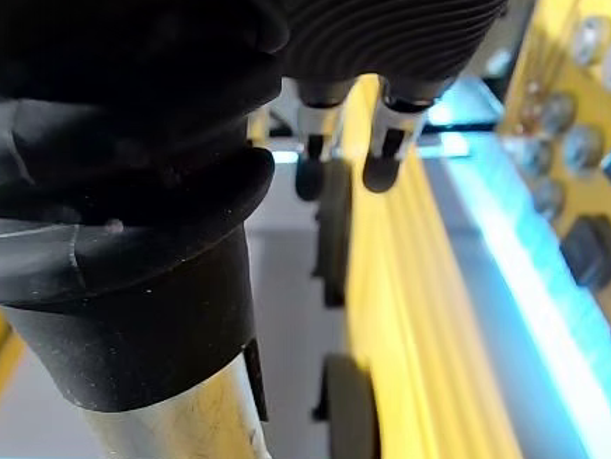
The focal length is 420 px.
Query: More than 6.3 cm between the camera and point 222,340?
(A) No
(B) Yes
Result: (B)
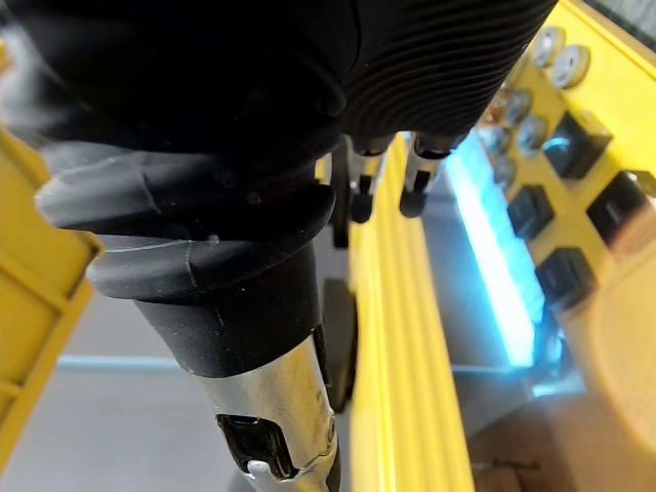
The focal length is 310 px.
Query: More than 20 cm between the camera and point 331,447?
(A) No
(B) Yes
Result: (A)
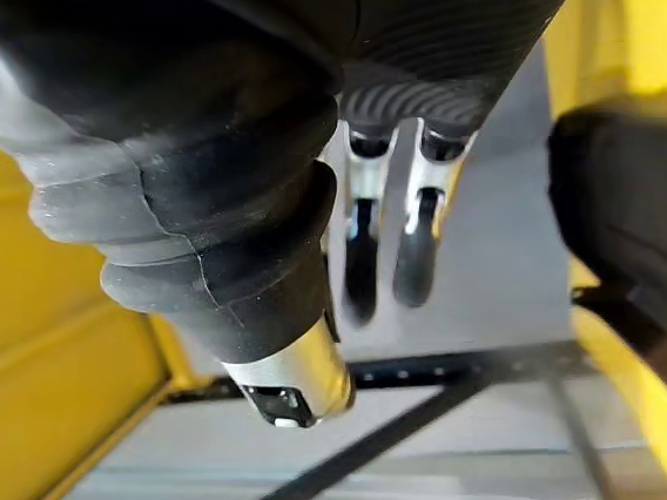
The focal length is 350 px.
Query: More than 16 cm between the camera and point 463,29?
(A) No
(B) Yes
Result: (A)
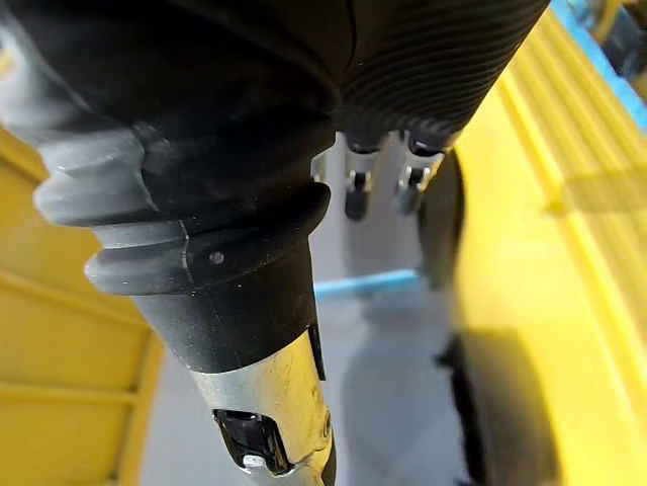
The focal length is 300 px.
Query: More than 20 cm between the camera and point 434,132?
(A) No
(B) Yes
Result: (A)
